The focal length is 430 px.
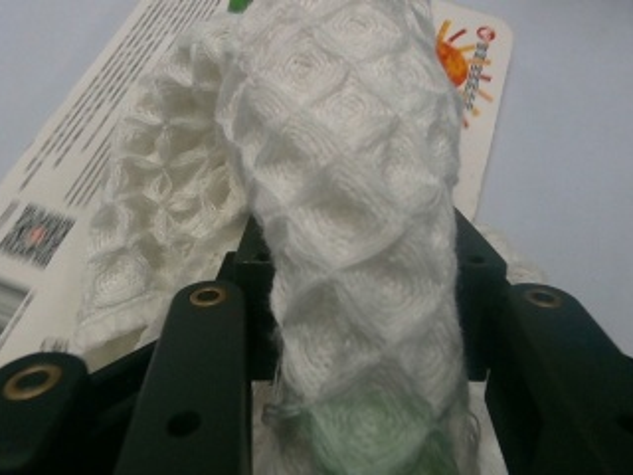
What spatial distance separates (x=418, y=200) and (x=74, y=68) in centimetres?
14.3

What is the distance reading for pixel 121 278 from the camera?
100 mm

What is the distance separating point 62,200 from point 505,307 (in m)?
0.128

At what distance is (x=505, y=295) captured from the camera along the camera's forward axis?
74 mm

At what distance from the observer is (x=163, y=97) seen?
0.334ft

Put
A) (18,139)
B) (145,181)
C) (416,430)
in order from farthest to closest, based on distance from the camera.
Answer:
1. (18,139)
2. (145,181)
3. (416,430)

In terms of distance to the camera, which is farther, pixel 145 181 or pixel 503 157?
pixel 503 157

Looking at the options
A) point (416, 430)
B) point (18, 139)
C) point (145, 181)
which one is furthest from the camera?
point (18, 139)

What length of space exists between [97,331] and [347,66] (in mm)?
76

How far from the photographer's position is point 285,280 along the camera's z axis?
6.8 centimetres

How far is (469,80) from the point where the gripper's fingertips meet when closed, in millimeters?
75

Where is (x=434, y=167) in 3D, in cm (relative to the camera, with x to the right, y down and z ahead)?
(1.9, -1.1, 7.0)

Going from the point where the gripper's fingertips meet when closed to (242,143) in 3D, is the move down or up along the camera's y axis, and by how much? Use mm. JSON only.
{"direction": "up", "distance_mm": 18}

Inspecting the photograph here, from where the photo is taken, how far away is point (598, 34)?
0.554 feet

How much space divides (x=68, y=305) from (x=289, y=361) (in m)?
0.086

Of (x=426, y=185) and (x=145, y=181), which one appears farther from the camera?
(x=145, y=181)

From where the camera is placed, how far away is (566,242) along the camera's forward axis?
136 mm

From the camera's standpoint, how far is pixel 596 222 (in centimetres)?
13.9

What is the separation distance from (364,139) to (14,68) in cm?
14.7

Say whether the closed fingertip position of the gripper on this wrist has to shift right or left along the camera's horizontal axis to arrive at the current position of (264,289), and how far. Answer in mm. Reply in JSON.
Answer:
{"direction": "left", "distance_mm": 22}

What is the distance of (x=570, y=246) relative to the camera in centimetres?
13.5

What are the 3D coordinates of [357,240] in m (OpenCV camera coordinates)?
(0.006, 0.000, 0.064)

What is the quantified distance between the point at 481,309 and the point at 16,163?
0.144 m

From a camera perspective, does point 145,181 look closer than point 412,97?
No

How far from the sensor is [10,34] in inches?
6.15

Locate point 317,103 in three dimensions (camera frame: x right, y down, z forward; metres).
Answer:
(0.000, -0.022, 0.070)

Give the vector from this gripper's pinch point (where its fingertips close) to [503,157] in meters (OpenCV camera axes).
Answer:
(0.052, -0.030, 0.035)
